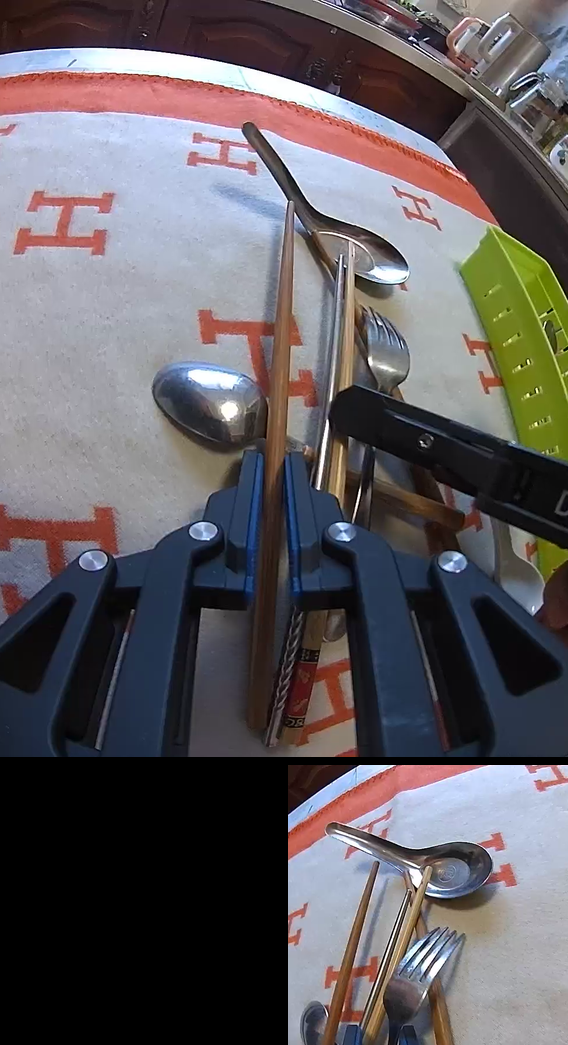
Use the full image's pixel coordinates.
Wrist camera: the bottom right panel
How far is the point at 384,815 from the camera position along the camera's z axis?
274 mm

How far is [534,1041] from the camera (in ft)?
0.337

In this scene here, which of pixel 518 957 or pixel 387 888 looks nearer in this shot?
pixel 518 957

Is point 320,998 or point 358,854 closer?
point 320,998

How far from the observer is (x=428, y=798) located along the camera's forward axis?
252mm

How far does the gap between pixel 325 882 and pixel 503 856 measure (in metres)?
0.179

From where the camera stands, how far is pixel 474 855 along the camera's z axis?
170mm

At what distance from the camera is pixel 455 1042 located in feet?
0.390

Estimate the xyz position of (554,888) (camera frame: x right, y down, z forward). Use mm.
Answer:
(73, -13, 140)

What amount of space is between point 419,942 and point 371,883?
0.083 m

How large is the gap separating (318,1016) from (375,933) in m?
0.073

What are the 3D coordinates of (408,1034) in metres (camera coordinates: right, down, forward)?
(-0.007, 0.055, 0.102)

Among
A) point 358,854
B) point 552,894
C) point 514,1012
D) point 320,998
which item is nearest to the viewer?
point 514,1012

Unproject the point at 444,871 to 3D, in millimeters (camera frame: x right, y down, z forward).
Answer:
(11, -23, 175)

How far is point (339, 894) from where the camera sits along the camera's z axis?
0.767ft

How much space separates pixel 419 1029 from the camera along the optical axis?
0.131 m

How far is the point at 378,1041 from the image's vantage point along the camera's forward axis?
0.421ft

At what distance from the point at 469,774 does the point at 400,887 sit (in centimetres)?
14.7

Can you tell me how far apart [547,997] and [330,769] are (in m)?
0.962

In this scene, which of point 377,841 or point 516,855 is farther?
point 377,841

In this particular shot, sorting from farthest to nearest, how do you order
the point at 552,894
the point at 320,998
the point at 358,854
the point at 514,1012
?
the point at 358,854, the point at 320,998, the point at 552,894, the point at 514,1012

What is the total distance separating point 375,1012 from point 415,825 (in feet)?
0.549

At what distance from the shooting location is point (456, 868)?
6.80 inches
